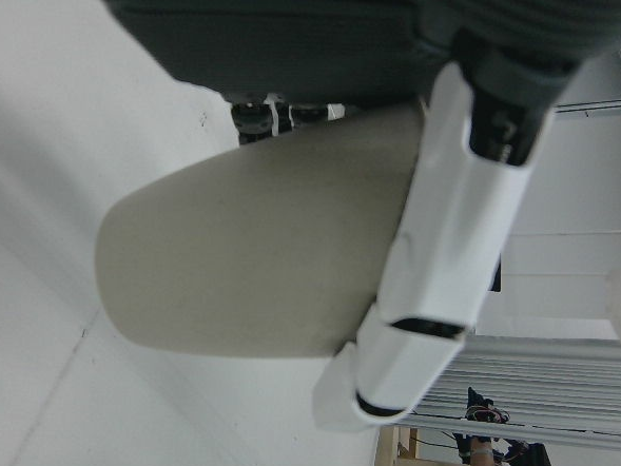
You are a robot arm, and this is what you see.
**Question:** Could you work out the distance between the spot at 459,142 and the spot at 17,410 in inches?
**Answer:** 13.8 inches

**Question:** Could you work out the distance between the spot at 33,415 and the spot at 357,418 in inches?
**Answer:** 12.1 inches

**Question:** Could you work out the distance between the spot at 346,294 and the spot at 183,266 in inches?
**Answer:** 1.7 inches

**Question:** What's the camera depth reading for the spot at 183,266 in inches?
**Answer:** 4.9 inches

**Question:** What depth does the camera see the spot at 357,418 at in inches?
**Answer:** 4.3 inches

